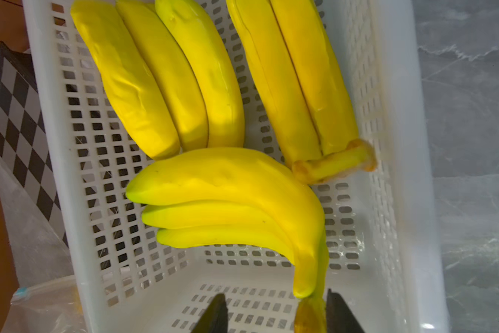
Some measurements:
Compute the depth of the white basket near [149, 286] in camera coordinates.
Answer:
24.9 cm
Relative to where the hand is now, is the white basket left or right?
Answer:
left
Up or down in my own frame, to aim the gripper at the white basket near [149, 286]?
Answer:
down
